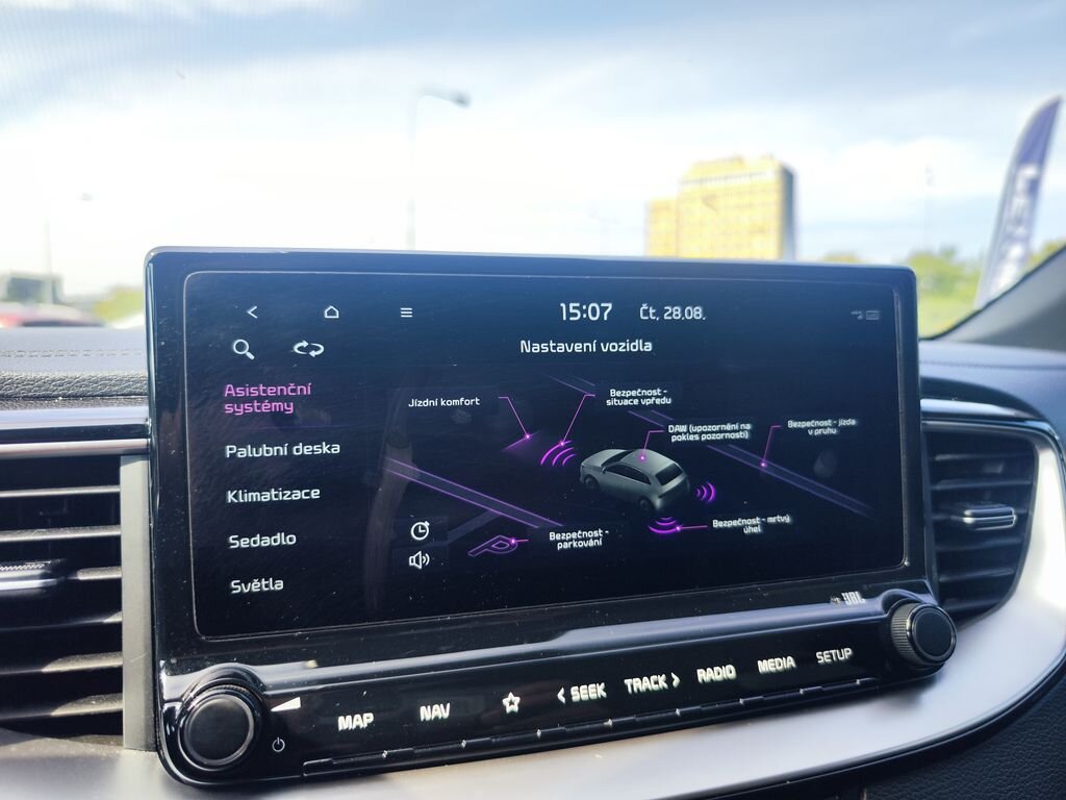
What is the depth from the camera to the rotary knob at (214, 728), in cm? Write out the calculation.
Edge pixels: (219, 684), (219, 771)
Actual size across the view ≈ 2.3 cm
Size in the image = 771 - 684 = 87 px
Focal length ≈ 710 px
Distance from the camera = focal length × actual size / size in the image = 710 × 2.3 / 87 = 18.8 cm
